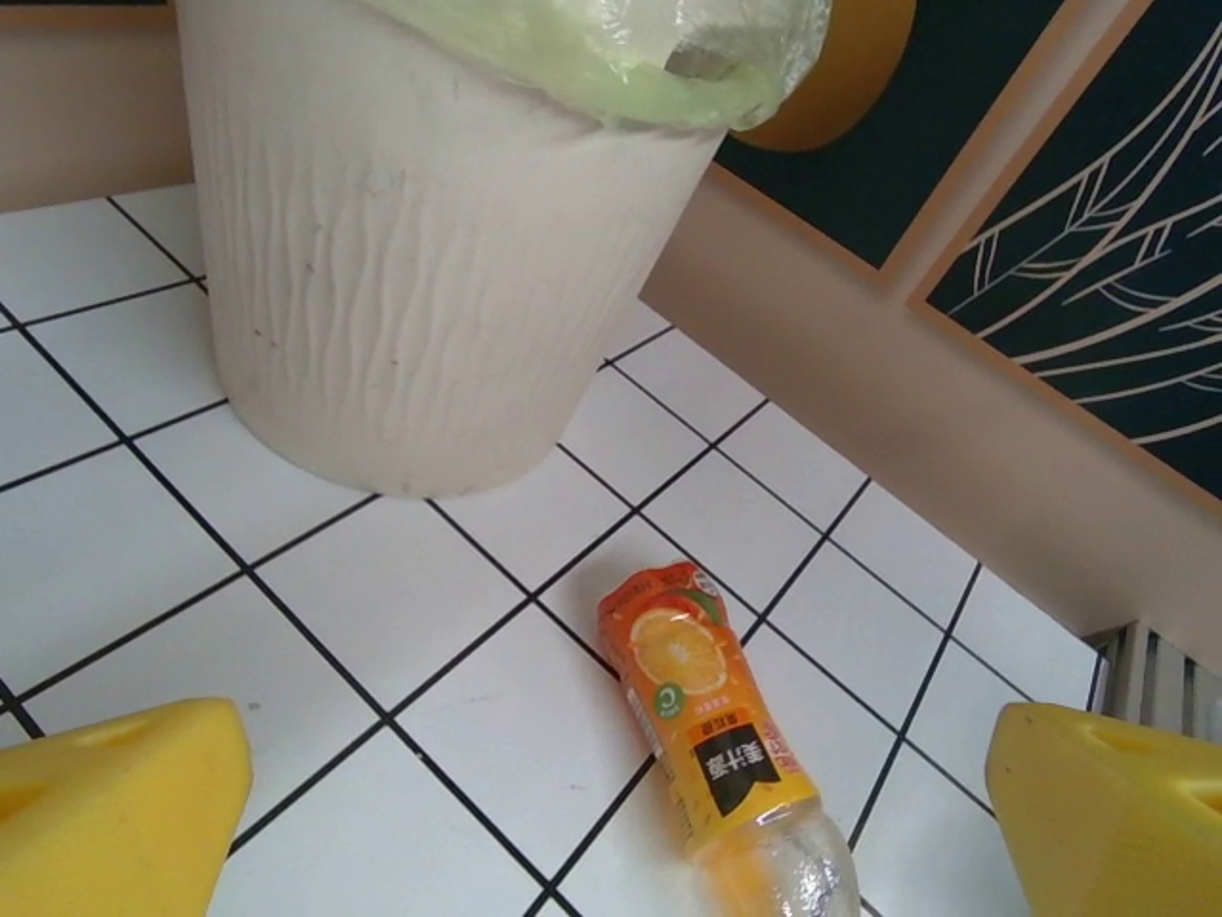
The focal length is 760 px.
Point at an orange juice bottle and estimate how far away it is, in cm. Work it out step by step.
Location: (760, 835)
Endpoints: (668, 784), (775, 729)
Apparent size = √((775 - 668)² + (784 - 729)²) = 120 px
Real size ≈ 5.2 cm
Distance from the camera = focal length × real size / apparent size = 760 × 5.2 / 120 = 32.9 cm
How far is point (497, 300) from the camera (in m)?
0.319
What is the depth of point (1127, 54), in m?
0.447
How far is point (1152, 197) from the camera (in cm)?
46.9
